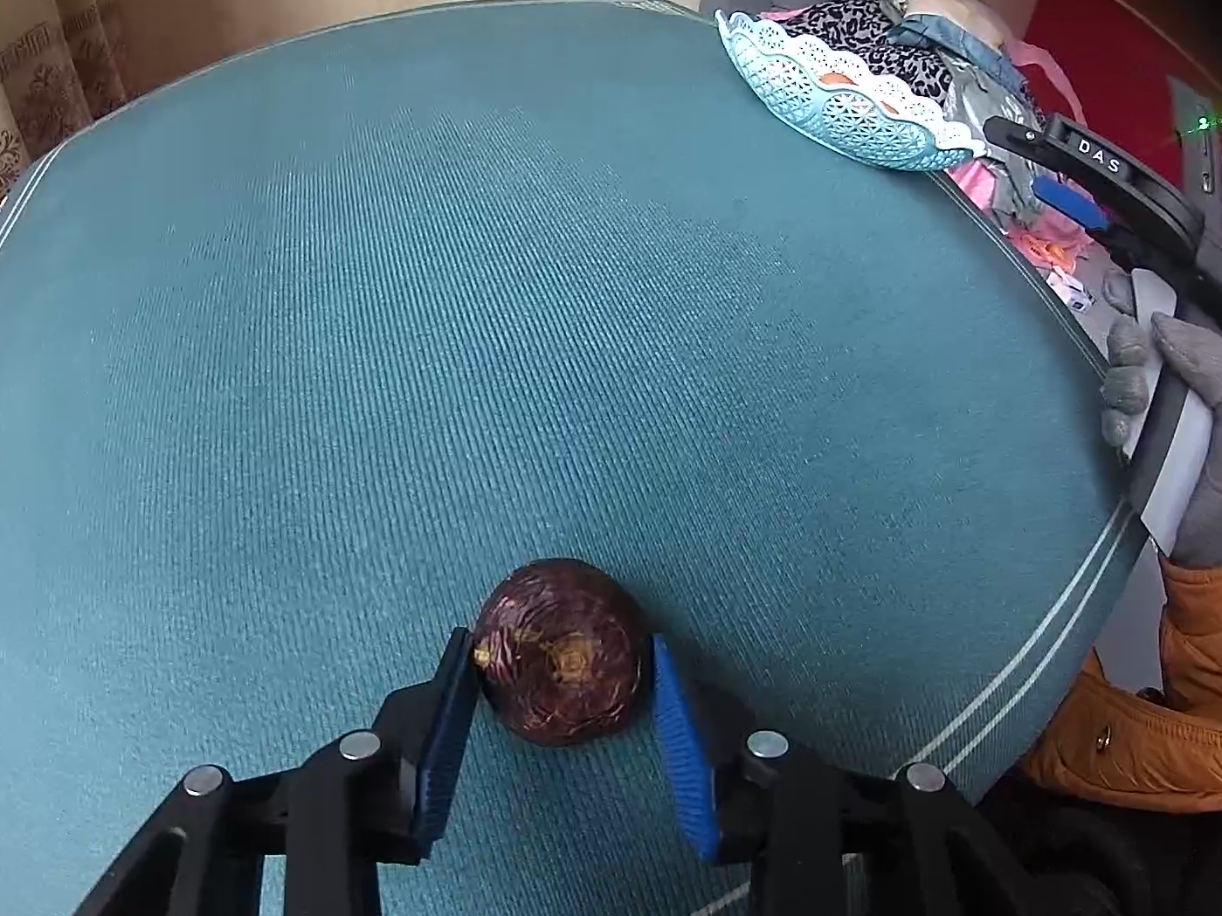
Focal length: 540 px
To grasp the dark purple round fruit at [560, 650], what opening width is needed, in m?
approximately 0.039 metres

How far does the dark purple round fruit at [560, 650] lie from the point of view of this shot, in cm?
approximately 11.2 centimetres

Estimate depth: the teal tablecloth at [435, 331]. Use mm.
approximately 156 millimetres

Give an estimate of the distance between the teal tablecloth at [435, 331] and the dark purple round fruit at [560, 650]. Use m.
approximately 0.104 metres

